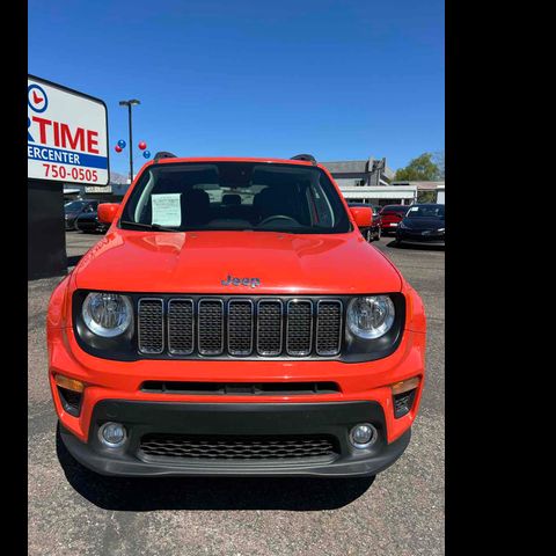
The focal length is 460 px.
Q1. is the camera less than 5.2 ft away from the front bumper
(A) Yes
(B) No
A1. (B)

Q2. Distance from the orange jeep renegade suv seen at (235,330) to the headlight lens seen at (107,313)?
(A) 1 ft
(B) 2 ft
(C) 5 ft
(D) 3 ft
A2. (B)

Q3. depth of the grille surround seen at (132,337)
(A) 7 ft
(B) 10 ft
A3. (A)

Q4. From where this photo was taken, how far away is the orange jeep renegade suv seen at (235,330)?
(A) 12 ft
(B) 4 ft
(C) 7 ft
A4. (C)

